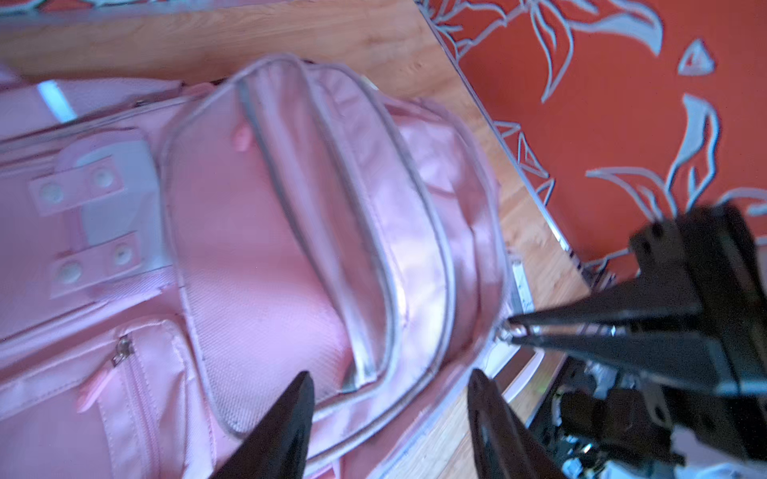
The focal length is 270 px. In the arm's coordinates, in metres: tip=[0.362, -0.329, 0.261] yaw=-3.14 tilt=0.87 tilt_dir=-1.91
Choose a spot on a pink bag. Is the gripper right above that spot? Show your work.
Pink bag: at (249, 232)
Where the gripper would land: (342, 365)
Offset right in the image ≈ -0.062 m
Offset up in the image ≈ 0.077 m
Image right, in the arm's axes = (cos(yaw), sin(yaw)) = (cos(-3.14), sin(-3.14)) = (-1.000, -0.002)
Image up, in the arm's axes = (-sin(yaw), cos(yaw)) = (0.002, -1.000)
Move = offset right × image right + offset up × image up = -0.062 × (-1.000, -0.002) + 0.077 × (0.002, -1.000) = (0.062, -0.077) m
Goal = tip + move = (0.362, -0.329) + (0.062, -0.077) = (0.424, -0.406) m
Length of the move = √(0.062² + (-0.077)²) = 0.099 m
Lined up (within 0.02 m)? 0.099 ≥ 0.02, so no
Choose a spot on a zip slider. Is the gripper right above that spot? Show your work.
Zip slider: at (94, 384)
Where the gripper would land: (342, 365)
Offset right in the image ≈ -0.144 m
Offset up in the image ≈ -0.014 m
Image right, in the arm's axes = (cos(yaw), sin(yaw)) = (cos(-3.14), sin(-3.14)) = (-1.000, -0.002)
Image up, in the arm's axes = (-sin(yaw), cos(yaw)) = (0.002, -1.000)
Move = offset right × image right + offset up × image up = -0.144 × (-1.000, -0.002) + (-0.014) × (0.002, -1.000) = (0.144, 0.014) m
Goal = tip + move = (0.362, -0.329) + (0.144, 0.014) = (0.506, -0.315) m
Length of the move = √(0.144² + 0.014²) = 0.145 m
Lined up (within 0.02 m)? 0.145 ≥ 0.02, so no
